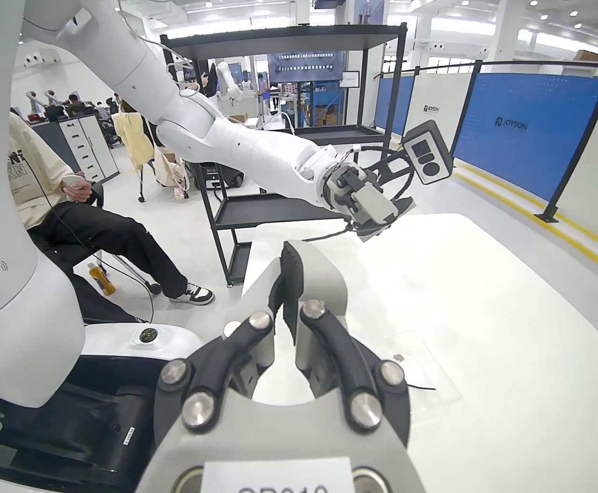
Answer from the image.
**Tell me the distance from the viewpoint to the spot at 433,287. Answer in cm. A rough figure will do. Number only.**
40

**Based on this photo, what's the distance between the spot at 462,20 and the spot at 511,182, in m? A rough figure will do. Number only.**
3.64

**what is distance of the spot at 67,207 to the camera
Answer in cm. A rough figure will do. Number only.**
72

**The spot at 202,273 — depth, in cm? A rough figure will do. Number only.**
109

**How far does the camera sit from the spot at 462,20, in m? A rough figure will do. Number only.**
3.16

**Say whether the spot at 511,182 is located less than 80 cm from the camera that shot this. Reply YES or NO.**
NO

